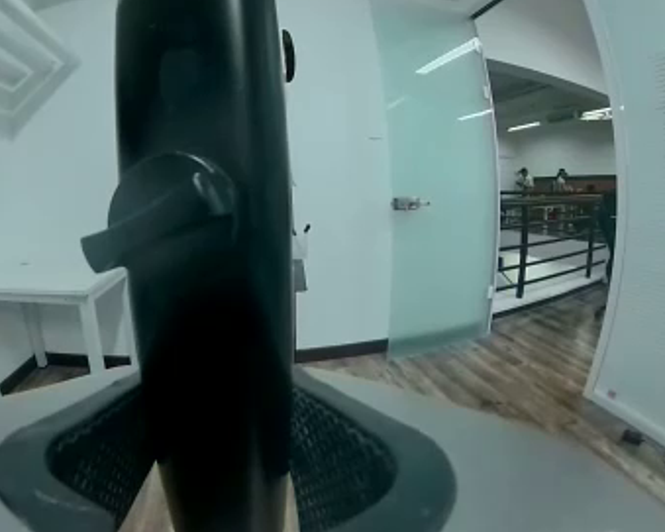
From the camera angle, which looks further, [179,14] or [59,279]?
[59,279]

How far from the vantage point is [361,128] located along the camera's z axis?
1.783m

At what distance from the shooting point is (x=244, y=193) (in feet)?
0.207

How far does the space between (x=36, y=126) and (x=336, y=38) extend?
2.039 metres

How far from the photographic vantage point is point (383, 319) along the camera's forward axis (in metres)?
2.133

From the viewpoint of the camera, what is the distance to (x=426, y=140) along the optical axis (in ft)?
6.375

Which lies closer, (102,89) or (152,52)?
(152,52)

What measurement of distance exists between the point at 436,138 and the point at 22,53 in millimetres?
2680

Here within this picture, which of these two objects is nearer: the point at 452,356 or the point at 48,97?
the point at 48,97

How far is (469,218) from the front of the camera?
218.0cm

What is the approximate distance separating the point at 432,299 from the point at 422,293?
101mm

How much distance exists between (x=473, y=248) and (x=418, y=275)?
491mm

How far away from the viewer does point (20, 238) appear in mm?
1178

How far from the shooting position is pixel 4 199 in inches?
41.02

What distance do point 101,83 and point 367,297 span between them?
2195 millimetres

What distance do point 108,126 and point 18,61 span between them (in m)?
0.772

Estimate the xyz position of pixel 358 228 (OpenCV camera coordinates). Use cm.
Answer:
(16.3, -22.9, 191.7)

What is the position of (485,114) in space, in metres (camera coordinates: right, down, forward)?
(1.188, -1.032, 2.075)

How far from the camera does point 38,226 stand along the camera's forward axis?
121.6cm

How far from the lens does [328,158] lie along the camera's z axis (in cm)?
175.5

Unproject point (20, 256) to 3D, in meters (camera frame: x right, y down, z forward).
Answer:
(-1.944, 0.014, 1.200)
